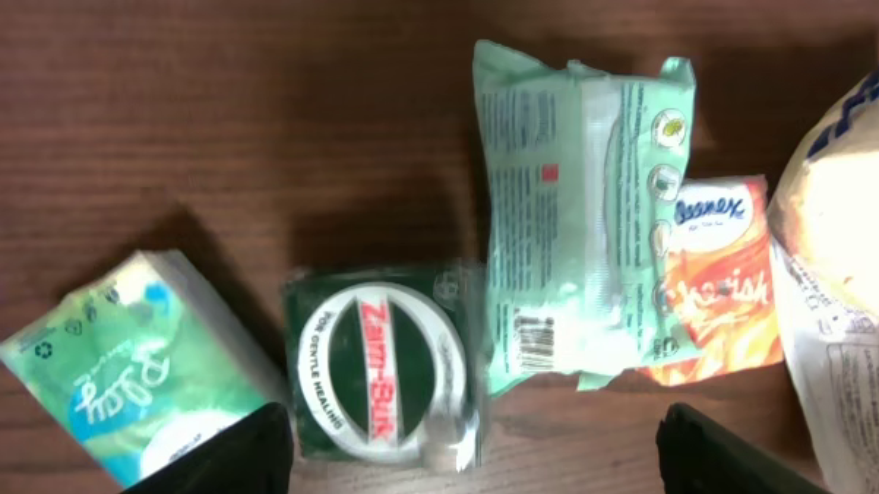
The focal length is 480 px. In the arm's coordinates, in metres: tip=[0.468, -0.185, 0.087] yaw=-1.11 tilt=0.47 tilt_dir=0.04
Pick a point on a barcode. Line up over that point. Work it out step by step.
Barcode: at (534, 329)
Spot straight below the gripper: (429, 361)
Gap right in the picture ≈ 0.034 m
Gap up in the picture ≈ 0.011 m
Picture right, in the arm's axes = (cos(yaw), sin(yaw)) = (cos(-1.11), sin(-1.11)) = (0.445, -0.896)
Picture up, in the arm's axes = (-sin(yaw), cos(yaw)) = (0.896, 0.445)
Move = gap right × picture right + gap up × picture up = 0.034 × (0.445, -0.896) + 0.011 × (0.896, 0.445) = (0.025, -0.026) m
Goal = tip + move = (0.468, -0.185) + (0.025, -0.026) = (0.493, -0.211) m
Distance to move = √(0.025² + (-0.026)²) = 0.036 m
Already lined up (within 0.02 m)? 0.036 ≥ 0.02, so no
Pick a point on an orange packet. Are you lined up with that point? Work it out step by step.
Orange packet: at (717, 282)
Spot straight below the gripper: (429, 361)
Gap right in the picture ≈ 0.103 m
Gap up in the picture ≈ 0.026 m
Picture right, in the arm's axes = (cos(yaw), sin(yaw)) = (cos(-1.11), sin(-1.11)) = (0.445, -0.896)
Picture up, in the arm's axes = (-sin(yaw), cos(yaw)) = (0.896, 0.445)
Move = gap right × picture right + gap up × picture up = 0.103 × (0.445, -0.896) + 0.026 × (0.896, 0.445) = (0.069, -0.081) m
Goal = tip + move = (0.468, -0.185) + (0.069, -0.081) = (0.537, -0.266) m
Distance to move = √(0.069² + (-0.081)²) = 0.106 m
Lined up (within 0.02 m)? 0.106 ≥ 0.02, so no
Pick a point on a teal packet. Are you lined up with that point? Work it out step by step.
Teal packet: at (587, 129)
Spot straight below the gripper: (429, 361)
Gap right in the picture ≈ 0.046 m
Gap up in the picture ≈ 0.075 m
Picture right, in the arm's axes = (cos(yaw), sin(yaw)) = (cos(-1.11), sin(-1.11)) = (0.445, -0.896)
Picture up, in the arm's axes = (-sin(yaw), cos(yaw)) = (0.896, 0.445)
Move = gap right × picture right + gap up × picture up = 0.046 × (0.445, -0.896) + 0.075 × (0.896, 0.445) = (0.088, -0.008) m
Goal = tip + move = (0.468, -0.185) + (0.088, -0.008) = (0.556, -0.193) m
Distance to move = √(0.088² + (-0.008)²) = 0.088 m
Lined up (within 0.02 m)? 0.088 ≥ 0.02, so no
